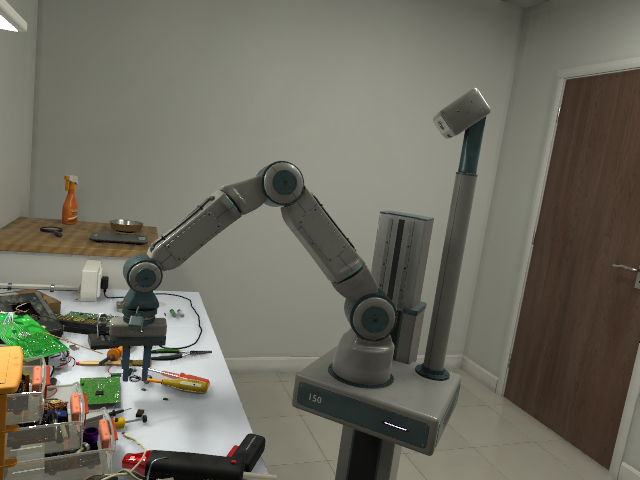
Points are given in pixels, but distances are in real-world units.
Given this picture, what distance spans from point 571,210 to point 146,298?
8.326ft

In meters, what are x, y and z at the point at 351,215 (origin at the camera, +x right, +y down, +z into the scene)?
(0.197, -0.153, 3.119)

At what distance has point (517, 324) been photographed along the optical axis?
313.9 cm

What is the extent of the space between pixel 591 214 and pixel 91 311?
2480 mm

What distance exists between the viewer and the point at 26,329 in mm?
1190

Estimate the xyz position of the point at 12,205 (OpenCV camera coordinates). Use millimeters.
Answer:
(-1343, -151, 2176)

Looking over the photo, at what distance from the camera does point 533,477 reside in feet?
7.724

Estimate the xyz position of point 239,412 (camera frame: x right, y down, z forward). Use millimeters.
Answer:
(-177, 380, 1098)

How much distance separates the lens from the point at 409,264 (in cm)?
133.3

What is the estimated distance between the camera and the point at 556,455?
258.1 centimetres

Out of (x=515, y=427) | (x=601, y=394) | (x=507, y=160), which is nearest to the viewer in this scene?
(x=601, y=394)

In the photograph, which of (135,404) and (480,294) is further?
(480,294)

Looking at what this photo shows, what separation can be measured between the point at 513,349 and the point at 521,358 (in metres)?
0.083

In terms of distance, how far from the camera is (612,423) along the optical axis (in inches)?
97.85

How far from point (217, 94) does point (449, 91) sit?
4.835 feet

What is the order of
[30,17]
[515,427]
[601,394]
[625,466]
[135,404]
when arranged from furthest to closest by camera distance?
[515,427]
[601,394]
[625,466]
[30,17]
[135,404]

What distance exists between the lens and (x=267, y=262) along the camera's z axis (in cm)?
299.2

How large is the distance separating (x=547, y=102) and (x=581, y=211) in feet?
2.427

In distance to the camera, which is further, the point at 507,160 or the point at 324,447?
the point at 507,160

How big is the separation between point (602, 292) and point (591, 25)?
1.478m

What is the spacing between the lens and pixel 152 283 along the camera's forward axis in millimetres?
1010

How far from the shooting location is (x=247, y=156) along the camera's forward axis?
2836mm
